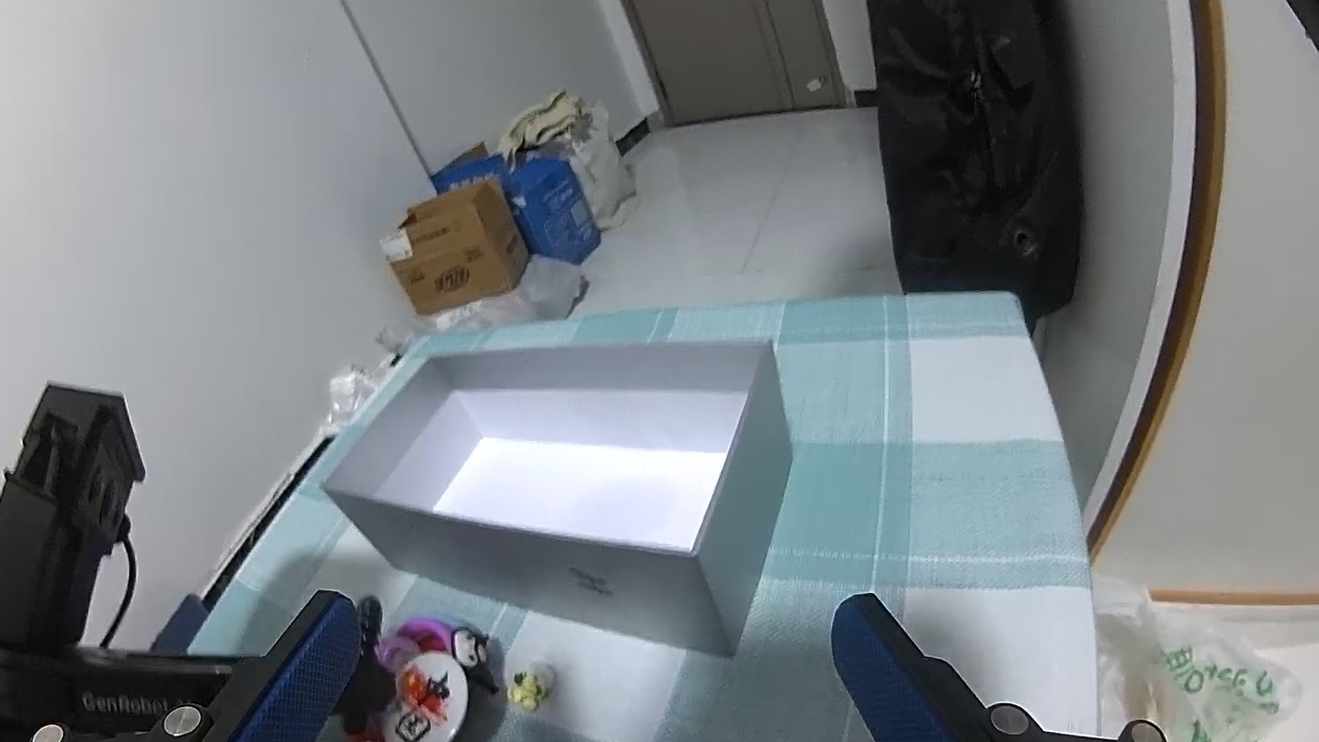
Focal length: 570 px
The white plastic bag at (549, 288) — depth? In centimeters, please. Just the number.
124.4
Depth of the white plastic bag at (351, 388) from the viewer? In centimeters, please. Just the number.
111.3
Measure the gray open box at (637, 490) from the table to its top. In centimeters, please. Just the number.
6.3
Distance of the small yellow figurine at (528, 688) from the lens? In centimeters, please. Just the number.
18.9
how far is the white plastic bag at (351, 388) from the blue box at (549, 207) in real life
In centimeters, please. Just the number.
65.3
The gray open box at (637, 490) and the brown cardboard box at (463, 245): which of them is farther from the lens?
brown cardboard box
